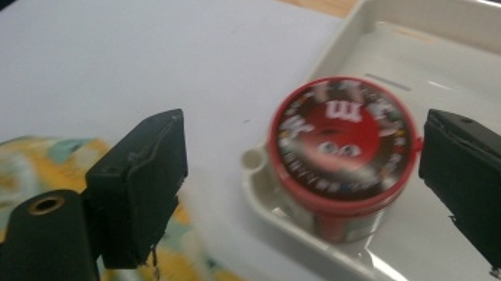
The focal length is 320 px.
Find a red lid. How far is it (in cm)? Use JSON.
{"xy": [343, 148], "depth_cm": 13.1}
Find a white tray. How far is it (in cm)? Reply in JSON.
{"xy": [478, 58], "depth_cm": 23.9}
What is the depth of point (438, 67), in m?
0.240
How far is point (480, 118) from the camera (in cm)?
21.3
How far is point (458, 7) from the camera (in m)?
0.232
